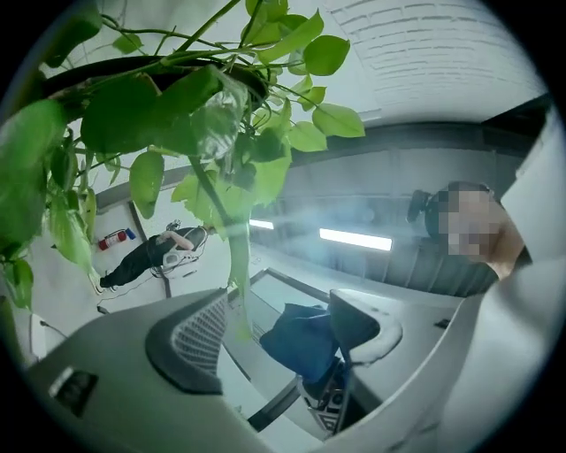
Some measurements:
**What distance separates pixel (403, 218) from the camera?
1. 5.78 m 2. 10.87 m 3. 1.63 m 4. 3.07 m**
3

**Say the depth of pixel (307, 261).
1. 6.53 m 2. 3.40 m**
2

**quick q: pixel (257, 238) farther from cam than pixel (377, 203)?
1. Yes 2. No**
1

